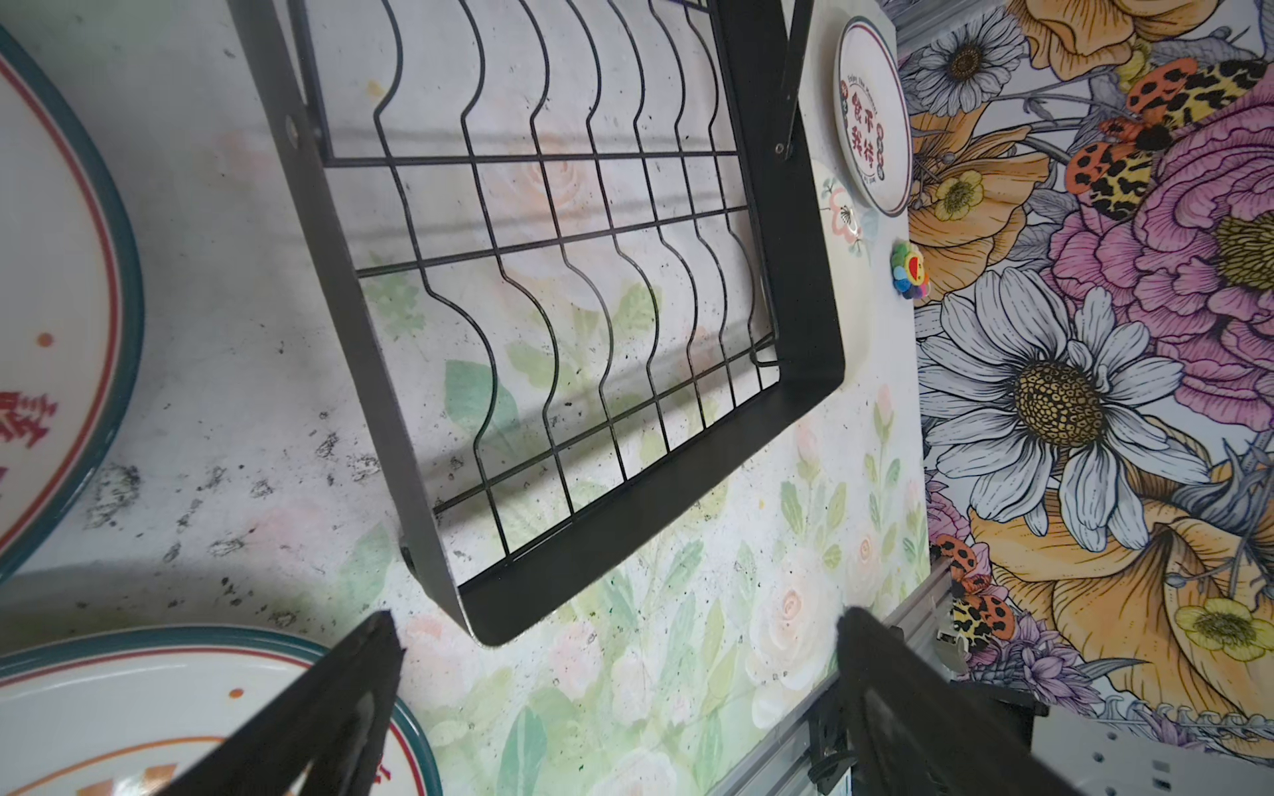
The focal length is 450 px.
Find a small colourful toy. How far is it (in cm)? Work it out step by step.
Position in the image: (909, 261)
Edges: (907, 241), (911, 298)
Apparent size = sqrt((911 - 907)^2 + (298 - 241)^2) = 57 px
Real size ≈ 6.9 cm
Depth = focal length * real size / apparent size = 450 * 6.9 / 57 = 54.5 cm
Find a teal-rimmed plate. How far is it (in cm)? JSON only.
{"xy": [117, 706], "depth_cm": 13.9}
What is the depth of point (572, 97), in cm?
24.6
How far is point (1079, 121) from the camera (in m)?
0.538
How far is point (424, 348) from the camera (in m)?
0.197
